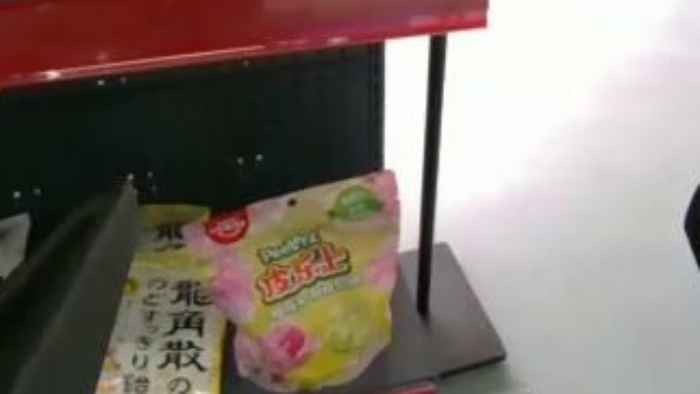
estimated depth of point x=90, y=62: 34.8 centimeters
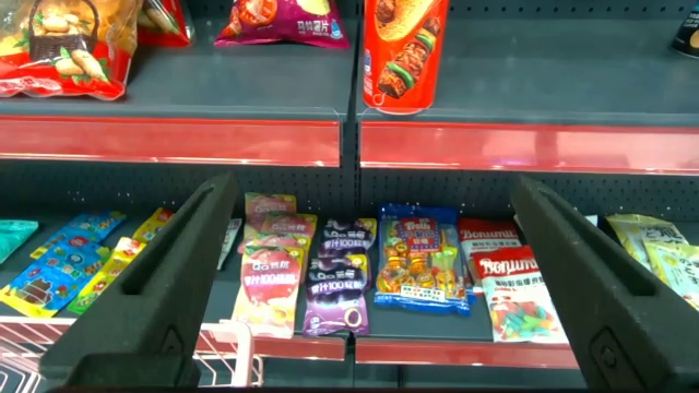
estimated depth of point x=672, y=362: 6.6 centimeters
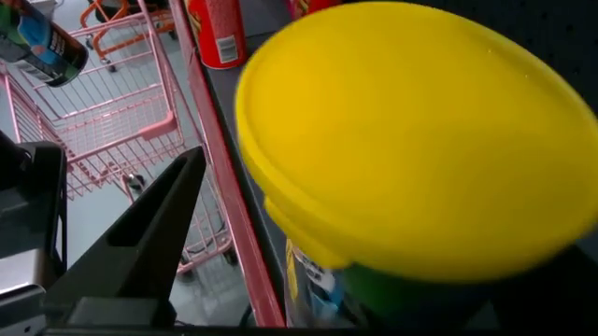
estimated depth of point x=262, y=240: 27.0 centimeters
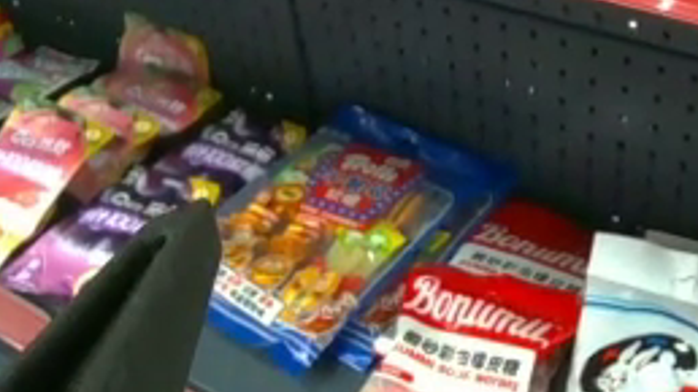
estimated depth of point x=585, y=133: 67.2 centimeters
